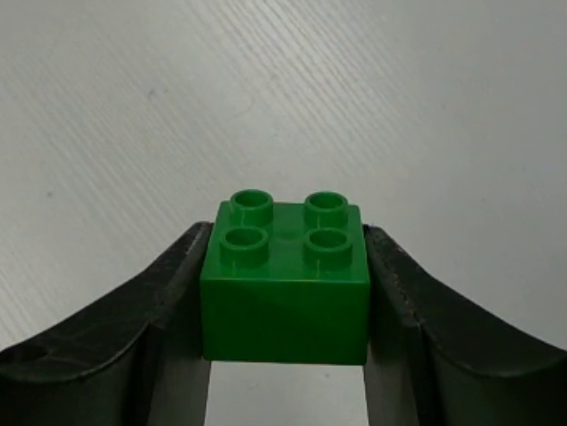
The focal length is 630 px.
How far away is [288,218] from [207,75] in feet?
0.606

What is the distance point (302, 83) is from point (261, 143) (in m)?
0.036

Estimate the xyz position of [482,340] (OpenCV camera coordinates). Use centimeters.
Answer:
(2.5, 1.6, 8.0)

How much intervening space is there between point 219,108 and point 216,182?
0.036 meters

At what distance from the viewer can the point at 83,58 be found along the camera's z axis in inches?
11.96

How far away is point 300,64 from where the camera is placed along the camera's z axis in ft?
0.996

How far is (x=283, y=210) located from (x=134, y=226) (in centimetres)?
17.3

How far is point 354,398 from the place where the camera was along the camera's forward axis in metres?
0.291

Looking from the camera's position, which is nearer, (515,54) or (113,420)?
(113,420)

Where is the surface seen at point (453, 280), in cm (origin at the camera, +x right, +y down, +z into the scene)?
(7.9, 3.1, 29.5)

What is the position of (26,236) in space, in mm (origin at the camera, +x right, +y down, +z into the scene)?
(-121, 11, 297)

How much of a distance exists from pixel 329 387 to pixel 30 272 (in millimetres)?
148

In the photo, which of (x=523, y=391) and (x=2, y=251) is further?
(x=2, y=251)

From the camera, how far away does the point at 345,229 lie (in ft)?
0.431

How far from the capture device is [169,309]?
9.6 centimetres

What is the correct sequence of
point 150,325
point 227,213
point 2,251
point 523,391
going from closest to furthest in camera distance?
1. point 523,391
2. point 150,325
3. point 227,213
4. point 2,251

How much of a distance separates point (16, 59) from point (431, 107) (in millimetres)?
206

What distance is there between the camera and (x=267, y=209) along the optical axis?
0.437 ft

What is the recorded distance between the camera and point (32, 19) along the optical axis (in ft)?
1.002

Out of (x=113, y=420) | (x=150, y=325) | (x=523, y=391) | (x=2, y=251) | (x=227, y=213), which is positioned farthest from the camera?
(x=2, y=251)

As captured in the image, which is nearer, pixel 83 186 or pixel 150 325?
pixel 150 325

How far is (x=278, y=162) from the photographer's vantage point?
30.0 centimetres

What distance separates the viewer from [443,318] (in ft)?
0.295
